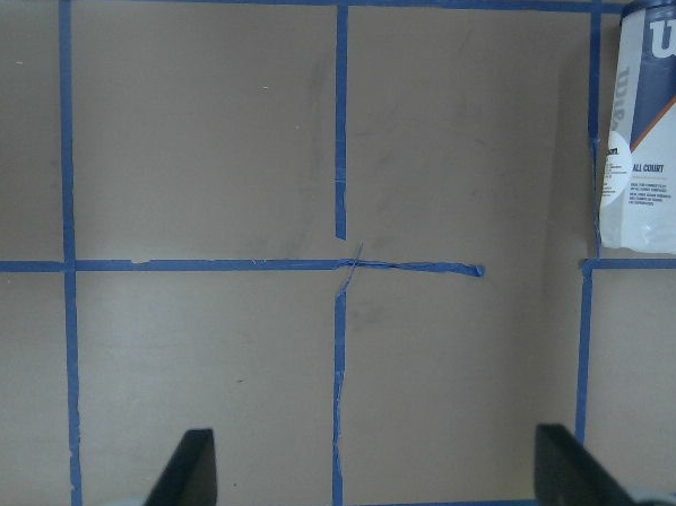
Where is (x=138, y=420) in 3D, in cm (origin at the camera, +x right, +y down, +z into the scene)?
(-18.6, 15.6, 48.7)

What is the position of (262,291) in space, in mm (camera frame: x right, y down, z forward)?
(-70, 36, 485)

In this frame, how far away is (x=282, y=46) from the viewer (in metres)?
0.468

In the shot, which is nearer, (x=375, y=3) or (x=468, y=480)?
(x=375, y=3)

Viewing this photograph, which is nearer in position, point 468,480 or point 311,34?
point 311,34

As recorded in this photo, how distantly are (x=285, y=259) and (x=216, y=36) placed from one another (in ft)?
0.681

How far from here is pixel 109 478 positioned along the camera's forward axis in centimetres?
48.9

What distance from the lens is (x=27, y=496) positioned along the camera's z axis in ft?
1.591

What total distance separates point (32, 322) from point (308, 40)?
14.04 inches

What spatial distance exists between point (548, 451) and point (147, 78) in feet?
1.459

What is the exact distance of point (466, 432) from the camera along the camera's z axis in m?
0.512

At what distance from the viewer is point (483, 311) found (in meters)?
0.503

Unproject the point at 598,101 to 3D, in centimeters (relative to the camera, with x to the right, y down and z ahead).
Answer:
(24.5, -14.3, 49.4)

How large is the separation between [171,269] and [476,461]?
34.6 centimetres

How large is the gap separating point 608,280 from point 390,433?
0.843ft

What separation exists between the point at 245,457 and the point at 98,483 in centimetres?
13.9

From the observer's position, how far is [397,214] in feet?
1.602

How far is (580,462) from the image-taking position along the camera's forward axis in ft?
0.402

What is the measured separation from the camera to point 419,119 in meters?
0.482

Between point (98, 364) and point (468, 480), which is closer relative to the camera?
point (98, 364)

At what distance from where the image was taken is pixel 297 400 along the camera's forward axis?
0.497 metres
